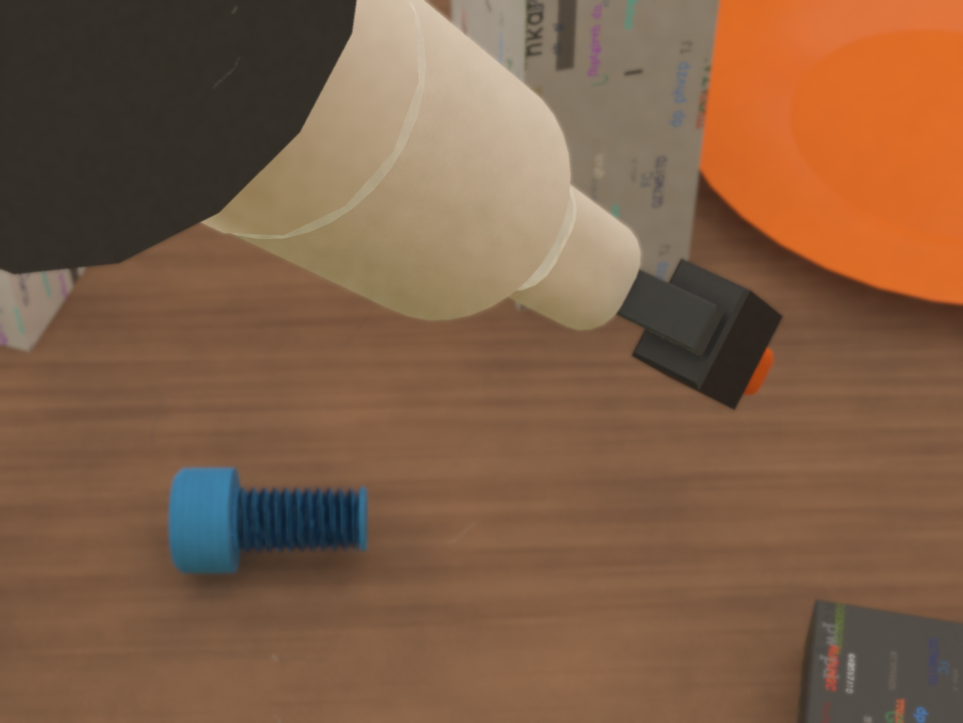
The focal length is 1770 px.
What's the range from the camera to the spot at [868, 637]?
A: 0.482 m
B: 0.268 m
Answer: A
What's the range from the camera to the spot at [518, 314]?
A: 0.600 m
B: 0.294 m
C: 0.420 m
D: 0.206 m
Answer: A
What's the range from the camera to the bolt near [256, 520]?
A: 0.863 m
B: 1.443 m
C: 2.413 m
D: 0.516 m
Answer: D
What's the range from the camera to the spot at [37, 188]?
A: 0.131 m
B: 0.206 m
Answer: B
